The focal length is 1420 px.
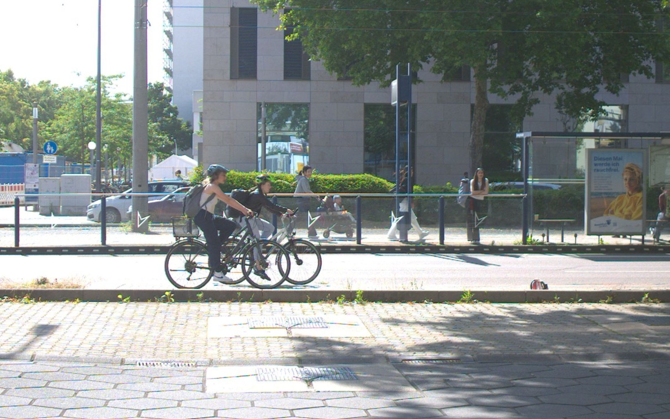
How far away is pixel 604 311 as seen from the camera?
51.4 ft

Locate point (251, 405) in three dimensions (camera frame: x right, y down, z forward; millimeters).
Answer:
(-578, 1346, 9842)

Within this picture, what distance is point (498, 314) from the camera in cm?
1529

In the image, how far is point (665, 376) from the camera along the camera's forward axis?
11244 millimetres

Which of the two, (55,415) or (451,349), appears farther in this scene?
(451,349)

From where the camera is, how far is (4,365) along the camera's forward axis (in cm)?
1150

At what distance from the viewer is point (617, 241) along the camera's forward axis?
31.2 meters

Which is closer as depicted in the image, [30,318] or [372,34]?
[30,318]

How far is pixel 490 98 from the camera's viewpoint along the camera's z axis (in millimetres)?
54843

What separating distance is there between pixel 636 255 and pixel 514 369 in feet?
60.4

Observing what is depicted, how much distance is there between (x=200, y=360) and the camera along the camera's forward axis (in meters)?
12.2

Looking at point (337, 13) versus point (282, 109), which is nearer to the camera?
point (337, 13)

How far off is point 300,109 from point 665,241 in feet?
122

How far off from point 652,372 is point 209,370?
364 cm

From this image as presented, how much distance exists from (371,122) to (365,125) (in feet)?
1.01

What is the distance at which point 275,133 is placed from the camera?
61.6 m

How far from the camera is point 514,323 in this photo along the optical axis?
14645 millimetres

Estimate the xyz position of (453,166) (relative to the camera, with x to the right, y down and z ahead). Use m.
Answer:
(5.55, -2.01, 66.84)

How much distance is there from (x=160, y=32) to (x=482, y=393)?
26.9 meters

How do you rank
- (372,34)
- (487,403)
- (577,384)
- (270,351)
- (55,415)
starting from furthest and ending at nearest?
1. (372,34)
2. (270,351)
3. (577,384)
4. (487,403)
5. (55,415)

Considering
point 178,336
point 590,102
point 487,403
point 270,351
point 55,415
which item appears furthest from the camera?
point 590,102

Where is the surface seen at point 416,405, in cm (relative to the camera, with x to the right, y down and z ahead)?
(56, 134, 983)

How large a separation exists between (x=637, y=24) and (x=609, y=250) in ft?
86.6
